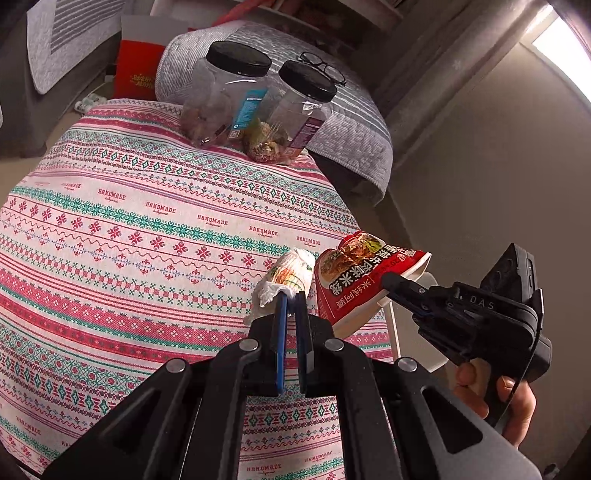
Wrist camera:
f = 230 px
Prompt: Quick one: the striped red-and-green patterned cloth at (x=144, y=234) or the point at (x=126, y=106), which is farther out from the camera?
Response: point at (x=126, y=106)

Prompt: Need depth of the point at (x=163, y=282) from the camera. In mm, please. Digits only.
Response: 223

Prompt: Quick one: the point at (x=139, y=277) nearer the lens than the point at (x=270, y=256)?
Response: yes

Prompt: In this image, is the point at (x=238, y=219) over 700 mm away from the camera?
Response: no

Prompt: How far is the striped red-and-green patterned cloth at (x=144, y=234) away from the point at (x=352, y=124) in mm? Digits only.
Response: 437

